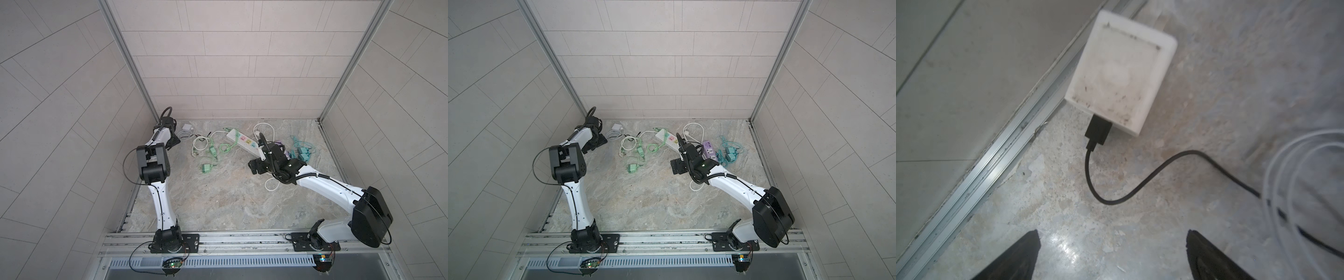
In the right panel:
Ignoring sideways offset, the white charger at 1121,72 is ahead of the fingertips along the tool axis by 4cm.
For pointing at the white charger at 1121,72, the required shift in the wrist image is up.
